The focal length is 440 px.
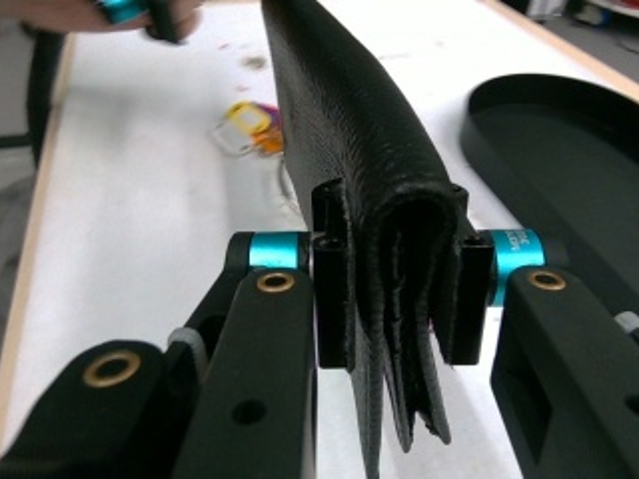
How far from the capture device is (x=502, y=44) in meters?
0.482

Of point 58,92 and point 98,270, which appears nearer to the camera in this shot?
point 98,270

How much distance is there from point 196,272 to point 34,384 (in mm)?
87

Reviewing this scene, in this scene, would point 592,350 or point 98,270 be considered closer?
point 592,350

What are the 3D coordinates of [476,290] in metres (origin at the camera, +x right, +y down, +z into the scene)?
(0.029, 0.010, 0.079)

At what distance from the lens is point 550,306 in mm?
65

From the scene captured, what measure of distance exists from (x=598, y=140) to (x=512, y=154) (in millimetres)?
87

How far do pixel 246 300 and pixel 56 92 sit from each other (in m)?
0.405

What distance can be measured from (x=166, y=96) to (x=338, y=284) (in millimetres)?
356

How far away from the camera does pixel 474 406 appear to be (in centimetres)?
19.0

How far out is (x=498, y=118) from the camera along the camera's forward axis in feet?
1.179

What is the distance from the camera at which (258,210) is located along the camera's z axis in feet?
0.923

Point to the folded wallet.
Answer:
(358, 128)

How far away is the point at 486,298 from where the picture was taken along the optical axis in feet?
0.265

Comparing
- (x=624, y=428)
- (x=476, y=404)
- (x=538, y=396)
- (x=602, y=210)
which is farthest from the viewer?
(x=602, y=210)

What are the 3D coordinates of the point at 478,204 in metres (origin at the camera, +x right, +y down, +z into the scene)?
(0.107, -0.024, 0.286)

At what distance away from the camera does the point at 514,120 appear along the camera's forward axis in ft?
1.178

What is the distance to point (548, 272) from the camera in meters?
0.073
